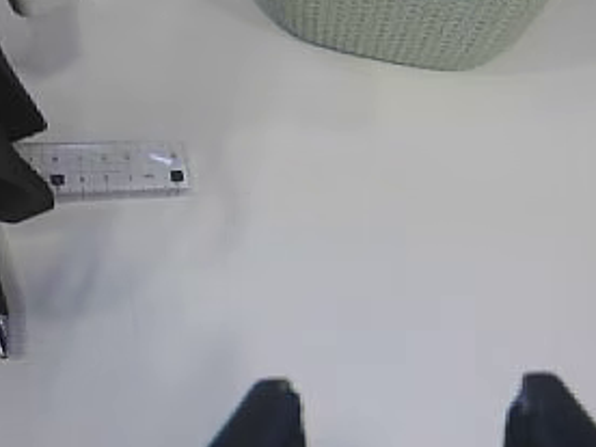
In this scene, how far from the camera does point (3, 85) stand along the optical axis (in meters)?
0.380

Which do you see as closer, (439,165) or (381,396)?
(381,396)

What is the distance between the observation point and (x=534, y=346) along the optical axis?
454 mm

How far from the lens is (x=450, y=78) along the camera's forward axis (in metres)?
0.516

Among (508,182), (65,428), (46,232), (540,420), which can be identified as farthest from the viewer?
(508,182)

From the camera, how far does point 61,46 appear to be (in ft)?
1.646

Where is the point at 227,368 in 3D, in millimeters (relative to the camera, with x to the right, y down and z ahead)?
(-28, 58, 437)

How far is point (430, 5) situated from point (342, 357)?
0.156 metres

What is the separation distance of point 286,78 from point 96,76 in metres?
0.086

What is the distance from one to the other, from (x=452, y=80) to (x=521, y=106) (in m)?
0.036

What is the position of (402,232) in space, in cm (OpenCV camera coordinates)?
(4.7, 0.4, 47.4)

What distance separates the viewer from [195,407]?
0.428 m

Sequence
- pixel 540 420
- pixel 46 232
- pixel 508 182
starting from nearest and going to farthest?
pixel 540 420
pixel 46 232
pixel 508 182

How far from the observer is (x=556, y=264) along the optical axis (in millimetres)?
474

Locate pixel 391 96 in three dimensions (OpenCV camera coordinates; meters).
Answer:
(0.045, -0.061, 0.507)

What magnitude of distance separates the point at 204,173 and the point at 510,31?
153 millimetres

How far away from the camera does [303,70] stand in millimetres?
509

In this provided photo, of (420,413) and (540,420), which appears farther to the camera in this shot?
(420,413)

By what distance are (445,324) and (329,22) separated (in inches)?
5.89

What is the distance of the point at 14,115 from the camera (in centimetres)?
39.6

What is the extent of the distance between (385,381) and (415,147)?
0.382 ft

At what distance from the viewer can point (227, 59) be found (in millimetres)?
508

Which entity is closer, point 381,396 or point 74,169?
point 381,396
